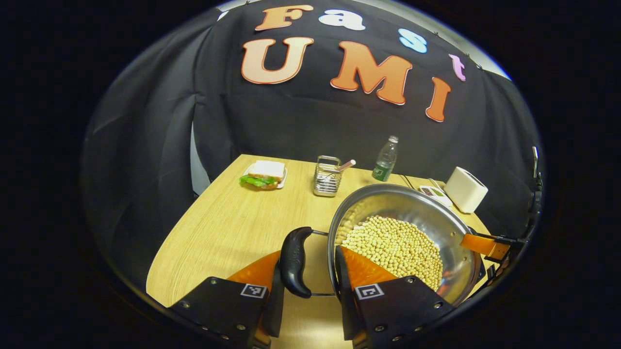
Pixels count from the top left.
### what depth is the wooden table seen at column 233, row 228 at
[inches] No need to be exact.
In camera coordinates, the wooden table seen at column 233, row 228 has a depth of 12 in.

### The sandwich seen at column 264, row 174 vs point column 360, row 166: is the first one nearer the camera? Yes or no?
Yes.

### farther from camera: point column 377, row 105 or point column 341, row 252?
Comparing point column 377, row 105 with point column 341, row 252, the object at greater depth is point column 377, row 105.

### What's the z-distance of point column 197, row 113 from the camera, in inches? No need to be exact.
Point column 197, row 113 lies at roughly 22 in from the camera.

